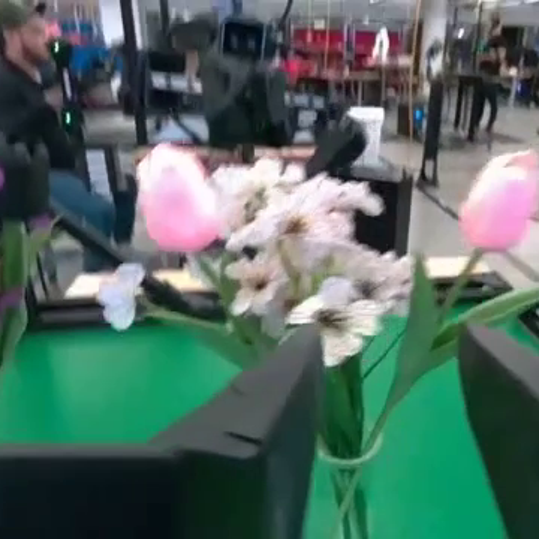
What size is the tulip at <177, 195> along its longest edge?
48 mm
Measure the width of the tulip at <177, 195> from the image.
33 mm
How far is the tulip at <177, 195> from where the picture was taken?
207 mm
